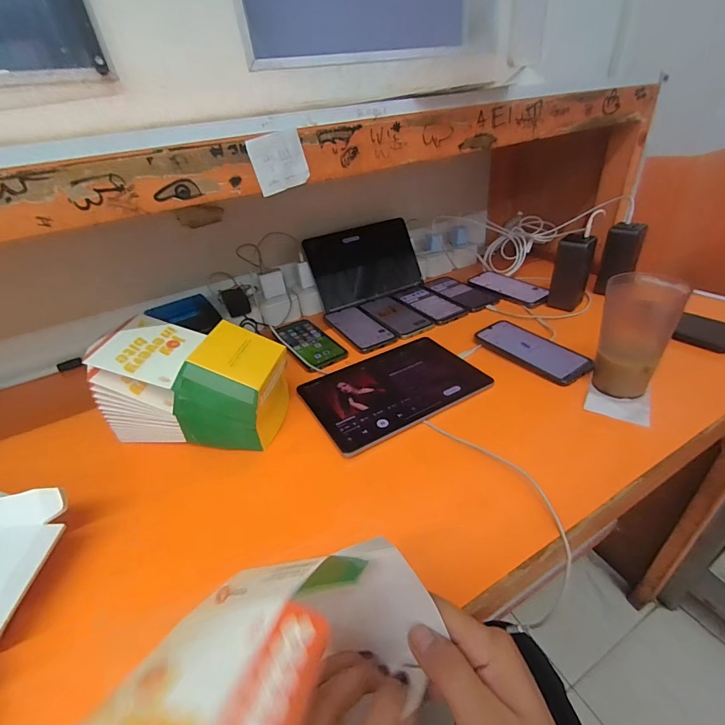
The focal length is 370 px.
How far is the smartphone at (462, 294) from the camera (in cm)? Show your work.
Edge pixels: (426, 282), (490, 305)
Physical size across the line of sight ≈ 14.6 cm
Apparent size = sqrt((490 - 426)^2 + (305 - 282)^2) = 68 px
Depth = focal length * physical size / apparent size = 370 * 14.6 / 68 = 79.4 cm
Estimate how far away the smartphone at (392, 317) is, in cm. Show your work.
Edge pixels: (360, 307), (433, 324)
Physical size across the line of sight ≈ 15.1 cm
Apparent size = sqrt((433 - 360)^2 + (324 - 307)^2) = 75 px
Depth = focal length * physical size / apparent size = 370 * 15.1 / 75 = 74.5 cm
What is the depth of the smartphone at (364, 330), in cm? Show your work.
Edge pixels: (324, 315), (395, 341)
Physical size across the line of sight ≈ 14.5 cm
Apparent size = sqrt((395 - 324)^2 + (341 - 315)^2) = 76 px
Depth = focal length * physical size / apparent size = 370 * 14.5 / 76 = 70.6 cm
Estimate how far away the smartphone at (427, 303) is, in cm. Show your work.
Edge pixels: (396, 296), (466, 313)
Physical size across the line of sight ≈ 14.9 cm
Apparent size = sqrt((466 - 396)^2 + (313 - 296)^2) = 72 px
Depth = focal length * physical size / apparent size = 370 * 14.9 / 72 = 76.6 cm
